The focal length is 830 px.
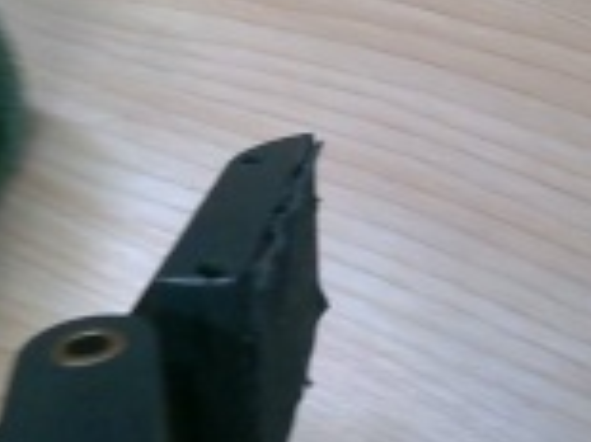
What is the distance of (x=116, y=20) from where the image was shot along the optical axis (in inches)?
7.94

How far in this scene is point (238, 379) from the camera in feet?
0.248

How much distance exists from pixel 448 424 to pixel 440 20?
91 mm

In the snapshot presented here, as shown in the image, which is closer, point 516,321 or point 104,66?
point 516,321

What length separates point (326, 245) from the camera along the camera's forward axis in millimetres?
164

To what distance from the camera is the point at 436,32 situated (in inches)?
7.24

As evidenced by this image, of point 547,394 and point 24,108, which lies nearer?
point 547,394

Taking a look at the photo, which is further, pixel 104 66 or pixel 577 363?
pixel 104 66

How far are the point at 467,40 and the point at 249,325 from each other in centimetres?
12.6

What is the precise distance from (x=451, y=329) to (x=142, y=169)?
2.89 inches

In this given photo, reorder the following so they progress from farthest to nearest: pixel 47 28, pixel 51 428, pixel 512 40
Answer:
pixel 47 28
pixel 512 40
pixel 51 428

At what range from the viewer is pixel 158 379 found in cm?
6.7

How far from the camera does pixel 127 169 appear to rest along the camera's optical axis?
18.1cm

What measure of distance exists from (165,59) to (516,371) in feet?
0.345

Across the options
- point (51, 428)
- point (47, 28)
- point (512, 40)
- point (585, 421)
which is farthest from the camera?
point (47, 28)

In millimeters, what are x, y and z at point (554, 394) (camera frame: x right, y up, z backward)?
(45, -30, -142)

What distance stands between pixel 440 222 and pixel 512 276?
18 mm

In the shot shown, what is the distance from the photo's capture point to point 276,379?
8.1 cm

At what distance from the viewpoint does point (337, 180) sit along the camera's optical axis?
0.559 ft

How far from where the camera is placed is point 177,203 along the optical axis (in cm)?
17.5

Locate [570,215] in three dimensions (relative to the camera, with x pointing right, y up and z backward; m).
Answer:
(0.054, 0.001, -0.157)

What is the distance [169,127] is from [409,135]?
0.052 m

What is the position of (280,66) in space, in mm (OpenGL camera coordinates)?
(-3, 35, -187)
